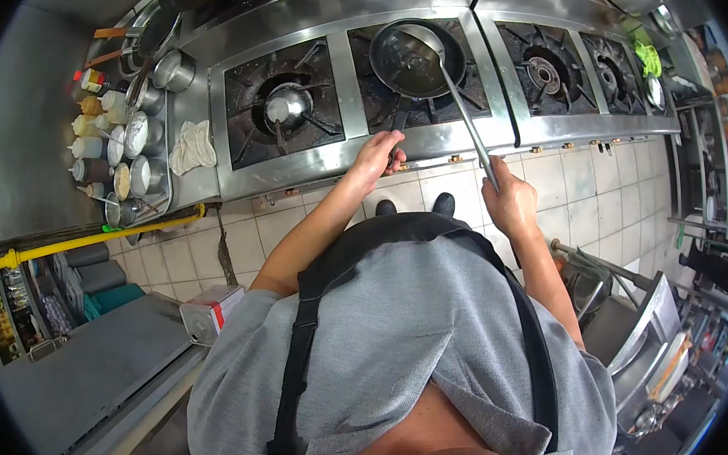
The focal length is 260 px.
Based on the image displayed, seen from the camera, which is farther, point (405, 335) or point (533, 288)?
point (533, 288)

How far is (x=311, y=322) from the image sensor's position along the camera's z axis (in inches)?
8.27

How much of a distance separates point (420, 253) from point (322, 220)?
0.184 m

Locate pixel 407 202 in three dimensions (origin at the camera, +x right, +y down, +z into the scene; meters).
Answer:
(0.217, -0.122, 1.290)

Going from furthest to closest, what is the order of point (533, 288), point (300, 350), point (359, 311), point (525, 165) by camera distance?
point (525, 165) > point (533, 288) > point (359, 311) > point (300, 350)

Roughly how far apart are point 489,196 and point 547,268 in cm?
15.5

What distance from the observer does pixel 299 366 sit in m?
0.174

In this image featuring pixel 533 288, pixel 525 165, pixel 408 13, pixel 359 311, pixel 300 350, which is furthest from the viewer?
pixel 525 165

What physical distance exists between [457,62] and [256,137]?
50.9 cm

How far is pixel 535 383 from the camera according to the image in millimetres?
140

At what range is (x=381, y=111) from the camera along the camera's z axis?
0.550 metres

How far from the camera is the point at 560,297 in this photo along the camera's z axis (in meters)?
0.315

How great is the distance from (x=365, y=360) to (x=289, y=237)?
0.847 feet

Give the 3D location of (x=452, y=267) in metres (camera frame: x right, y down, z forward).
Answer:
(0.090, 0.041, 0.259)

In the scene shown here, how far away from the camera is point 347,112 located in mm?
562

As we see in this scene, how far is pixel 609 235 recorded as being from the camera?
46.47 inches

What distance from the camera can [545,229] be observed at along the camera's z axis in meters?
1.264

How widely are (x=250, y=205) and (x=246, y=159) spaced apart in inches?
34.43

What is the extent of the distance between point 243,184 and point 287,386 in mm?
557

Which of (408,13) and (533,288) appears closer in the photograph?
(533,288)

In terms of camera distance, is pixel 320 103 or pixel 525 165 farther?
pixel 525 165

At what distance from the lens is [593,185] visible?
3.900 feet

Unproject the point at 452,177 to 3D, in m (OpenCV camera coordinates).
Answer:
(0.459, -0.256, 1.291)
